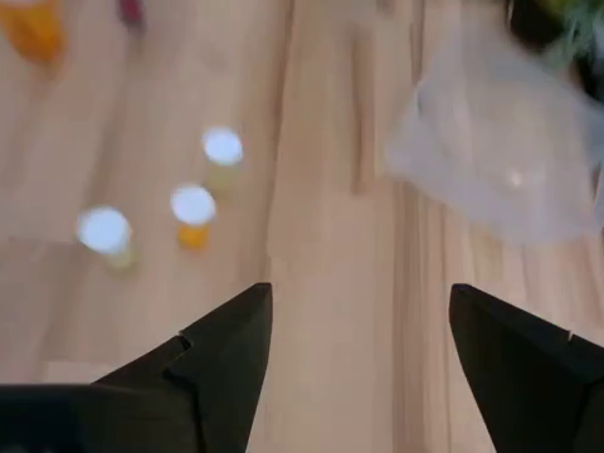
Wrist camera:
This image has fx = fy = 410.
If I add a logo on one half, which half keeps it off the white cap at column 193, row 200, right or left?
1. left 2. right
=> 2.
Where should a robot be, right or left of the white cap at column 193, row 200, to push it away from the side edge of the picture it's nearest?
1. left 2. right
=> 1.
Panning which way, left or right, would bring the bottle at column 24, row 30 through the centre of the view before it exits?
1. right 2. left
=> 2.
